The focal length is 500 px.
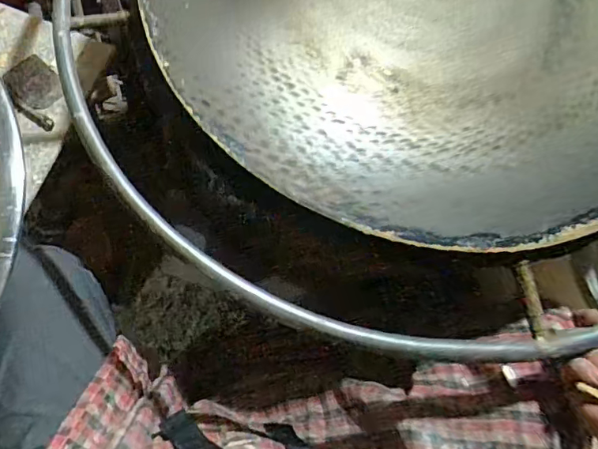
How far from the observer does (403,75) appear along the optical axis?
54.2 centimetres

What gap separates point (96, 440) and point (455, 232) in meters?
0.395

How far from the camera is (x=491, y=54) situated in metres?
0.569

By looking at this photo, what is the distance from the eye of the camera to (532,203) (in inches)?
20.83

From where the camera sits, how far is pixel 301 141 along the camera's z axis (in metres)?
0.495

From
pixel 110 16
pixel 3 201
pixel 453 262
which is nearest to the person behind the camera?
pixel 3 201

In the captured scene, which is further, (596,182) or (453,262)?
(453,262)

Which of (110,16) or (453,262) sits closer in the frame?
(110,16)

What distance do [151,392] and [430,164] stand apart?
39.5 centimetres

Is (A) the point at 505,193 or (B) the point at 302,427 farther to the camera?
(B) the point at 302,427

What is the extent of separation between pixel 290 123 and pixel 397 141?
0.348 ft

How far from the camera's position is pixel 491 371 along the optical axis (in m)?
0.571

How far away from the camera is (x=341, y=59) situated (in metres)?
0.528

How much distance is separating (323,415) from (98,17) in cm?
51.7

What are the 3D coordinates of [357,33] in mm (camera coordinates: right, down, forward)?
(59, -209, 544)

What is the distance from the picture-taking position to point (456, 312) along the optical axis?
623 mm

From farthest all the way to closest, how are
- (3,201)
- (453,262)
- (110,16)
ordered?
(453,262) > (110,16) > (3,201)

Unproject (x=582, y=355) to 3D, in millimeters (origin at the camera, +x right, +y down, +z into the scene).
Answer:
(236, 107, 518)

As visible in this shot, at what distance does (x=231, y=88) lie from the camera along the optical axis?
488 mm

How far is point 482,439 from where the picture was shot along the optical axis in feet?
1.752

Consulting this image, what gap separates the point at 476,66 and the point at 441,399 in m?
0.340

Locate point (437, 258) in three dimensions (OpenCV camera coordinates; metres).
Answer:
(0.146, 0.032, 0.617)

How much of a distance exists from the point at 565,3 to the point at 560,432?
43.8cm
